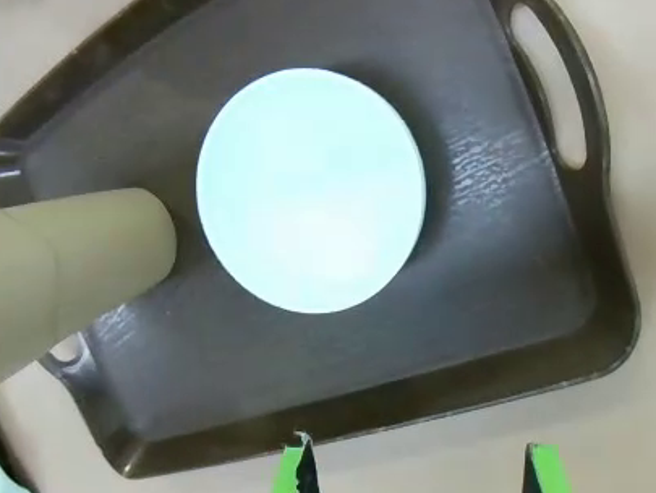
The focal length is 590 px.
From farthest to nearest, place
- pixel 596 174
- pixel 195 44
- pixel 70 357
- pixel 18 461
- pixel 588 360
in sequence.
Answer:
1. pixel 18 461
2. pixel 70 357
3. pixel 195 44
4. pixel 588 360
5. pixel 596 174

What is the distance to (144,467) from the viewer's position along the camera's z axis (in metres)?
0.411

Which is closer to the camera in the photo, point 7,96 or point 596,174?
point 596,174

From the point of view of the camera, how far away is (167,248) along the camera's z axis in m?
0.362

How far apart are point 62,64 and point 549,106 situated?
29.8cm

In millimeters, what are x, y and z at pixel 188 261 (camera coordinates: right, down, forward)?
(-90, 9, 373)

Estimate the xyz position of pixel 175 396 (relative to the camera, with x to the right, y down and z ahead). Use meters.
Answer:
(-0.111, 0.105, 0.406)

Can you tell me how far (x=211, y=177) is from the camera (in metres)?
0.289

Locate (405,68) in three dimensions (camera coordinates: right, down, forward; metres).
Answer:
(0.039, -0.093, 0.298)

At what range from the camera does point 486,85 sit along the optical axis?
0.285 m

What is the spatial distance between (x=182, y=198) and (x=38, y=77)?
0.543 feet

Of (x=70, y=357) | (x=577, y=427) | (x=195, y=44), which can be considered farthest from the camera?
(x=70, y=357)

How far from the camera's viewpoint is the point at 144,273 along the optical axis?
1.117 feet

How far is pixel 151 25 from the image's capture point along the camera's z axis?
1.113 feet

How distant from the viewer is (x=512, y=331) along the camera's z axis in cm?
30.6

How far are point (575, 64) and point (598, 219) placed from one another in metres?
0.076

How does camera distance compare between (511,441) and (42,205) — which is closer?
(42,205)

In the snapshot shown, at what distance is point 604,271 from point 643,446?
11.4cm

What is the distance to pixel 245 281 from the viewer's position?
29.3cm

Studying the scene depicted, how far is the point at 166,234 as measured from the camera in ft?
1.182

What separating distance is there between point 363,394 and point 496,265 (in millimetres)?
113

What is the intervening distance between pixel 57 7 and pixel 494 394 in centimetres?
39.3
